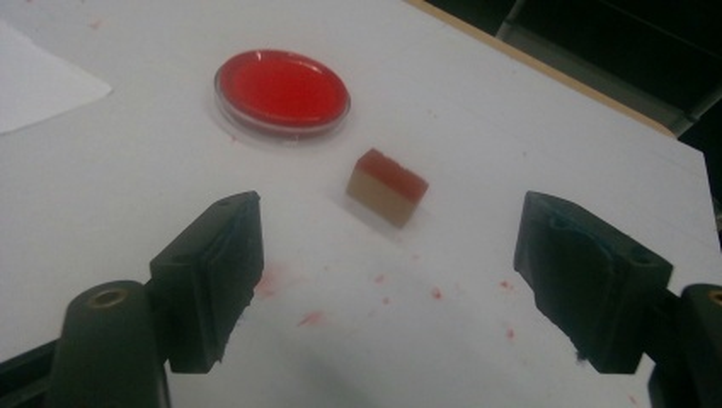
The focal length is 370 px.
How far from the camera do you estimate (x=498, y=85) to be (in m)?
0.34

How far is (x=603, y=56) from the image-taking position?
1388 millimetres

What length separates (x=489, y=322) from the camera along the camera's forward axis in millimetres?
168

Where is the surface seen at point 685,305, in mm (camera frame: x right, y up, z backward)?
(53, -17, -60)

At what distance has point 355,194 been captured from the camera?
19.2 centimetres

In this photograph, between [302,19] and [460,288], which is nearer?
[460,288]

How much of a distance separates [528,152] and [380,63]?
136mm

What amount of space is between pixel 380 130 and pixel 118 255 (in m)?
0.16

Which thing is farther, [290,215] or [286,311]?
[290,215]

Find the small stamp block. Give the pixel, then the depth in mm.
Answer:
(387,187), 177 mm

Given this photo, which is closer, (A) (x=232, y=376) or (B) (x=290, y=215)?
(A) (x=232, y=376)

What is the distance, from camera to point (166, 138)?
18.8cm

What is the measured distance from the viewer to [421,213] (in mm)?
202

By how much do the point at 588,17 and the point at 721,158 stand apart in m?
0.75

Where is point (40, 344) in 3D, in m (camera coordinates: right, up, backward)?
(-0.101, -0.044, -0.115)

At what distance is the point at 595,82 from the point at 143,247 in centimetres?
172.4

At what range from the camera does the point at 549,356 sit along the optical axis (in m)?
0.17

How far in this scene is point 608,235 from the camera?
7.4 cm
